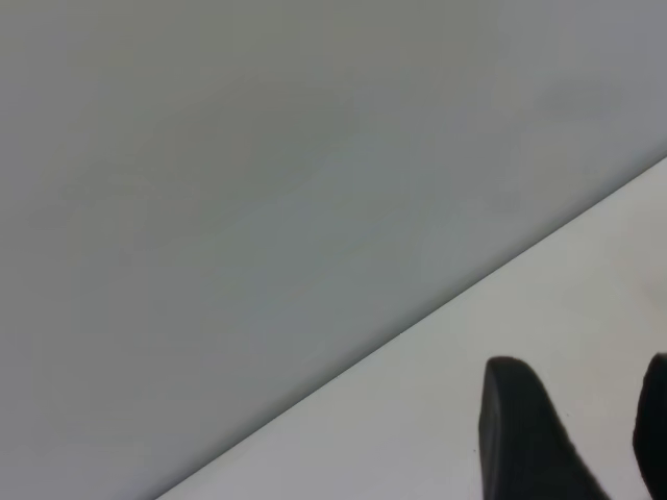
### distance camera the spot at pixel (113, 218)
I'd say 391 millimeters.

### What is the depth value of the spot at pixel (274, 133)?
About 401 millimeters.

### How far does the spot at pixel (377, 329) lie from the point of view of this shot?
Somewhere near 567 millimeters.

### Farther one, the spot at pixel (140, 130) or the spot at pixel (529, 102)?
Probably the spot at pixel (529, 102).

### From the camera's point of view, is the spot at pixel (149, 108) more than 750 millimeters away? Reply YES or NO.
NO.

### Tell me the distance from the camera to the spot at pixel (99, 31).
Depth: 325 millimeters.

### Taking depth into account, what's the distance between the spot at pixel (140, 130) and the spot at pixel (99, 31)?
Roughly 58 millimeters.

